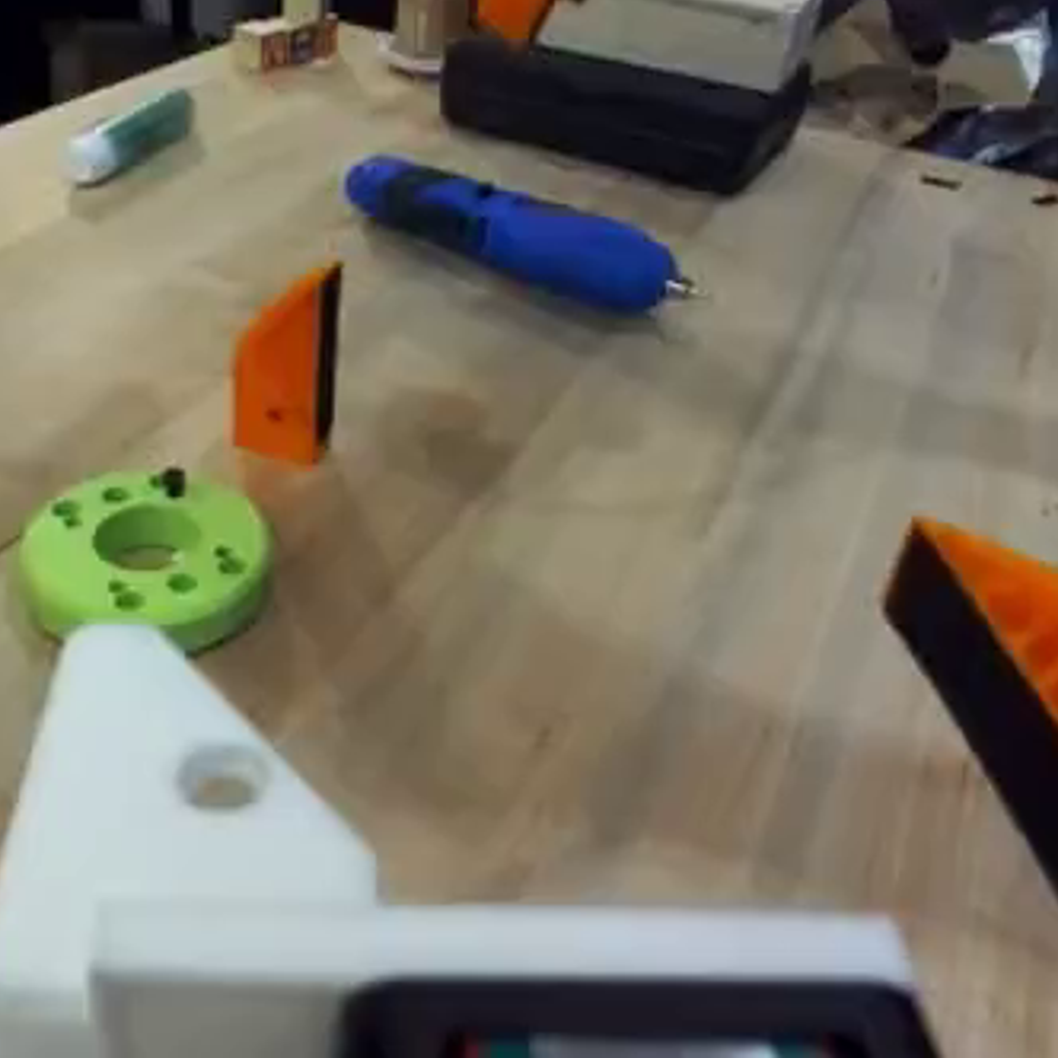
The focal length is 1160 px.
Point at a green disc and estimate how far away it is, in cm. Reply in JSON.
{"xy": [144, 546], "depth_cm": 43.5}
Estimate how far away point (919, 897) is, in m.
0.341
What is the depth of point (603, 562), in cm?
45.8
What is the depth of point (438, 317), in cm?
61.3
